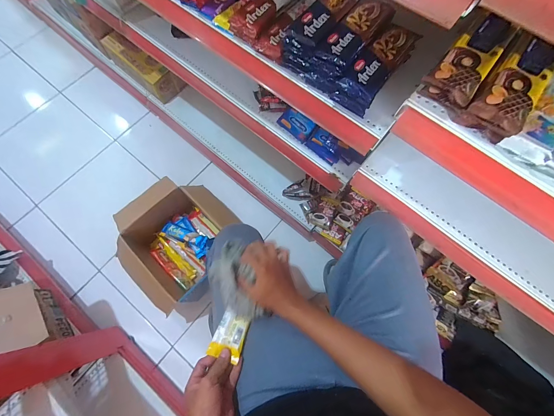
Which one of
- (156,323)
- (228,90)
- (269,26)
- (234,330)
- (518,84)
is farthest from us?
(156,323)

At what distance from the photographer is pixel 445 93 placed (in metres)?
0.336

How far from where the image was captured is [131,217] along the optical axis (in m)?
0.859

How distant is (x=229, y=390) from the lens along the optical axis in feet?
1.343

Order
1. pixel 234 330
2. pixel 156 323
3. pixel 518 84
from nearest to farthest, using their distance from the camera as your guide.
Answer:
pixel 518 84 → pixel 234 330 → pixel 156 323

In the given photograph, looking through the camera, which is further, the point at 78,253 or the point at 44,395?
the point at 78,253

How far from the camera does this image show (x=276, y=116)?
0.699 metres

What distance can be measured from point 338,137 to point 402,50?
6.77 inches

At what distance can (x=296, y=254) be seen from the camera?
108.0 centimetres

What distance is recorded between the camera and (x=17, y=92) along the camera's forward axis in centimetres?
123.9

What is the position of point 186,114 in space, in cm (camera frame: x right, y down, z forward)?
(-37.7, -38.7, 106.3)

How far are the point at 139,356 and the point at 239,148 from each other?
0.820m

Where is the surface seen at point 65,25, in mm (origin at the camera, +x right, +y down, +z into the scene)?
(-978, -843, 1185)

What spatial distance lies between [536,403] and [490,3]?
3.121 ft

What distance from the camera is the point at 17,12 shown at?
1400mm

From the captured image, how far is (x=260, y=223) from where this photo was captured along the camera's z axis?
108.8 centimetres

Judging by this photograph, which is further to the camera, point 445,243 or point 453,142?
point 445,243

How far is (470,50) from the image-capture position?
337mm

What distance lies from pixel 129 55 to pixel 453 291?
1437 mm

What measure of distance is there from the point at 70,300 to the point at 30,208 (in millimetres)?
438

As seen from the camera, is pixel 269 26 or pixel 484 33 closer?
pixel 484 33

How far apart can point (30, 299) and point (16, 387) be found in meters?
0.505

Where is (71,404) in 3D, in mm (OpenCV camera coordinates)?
(-447, 426, 557)
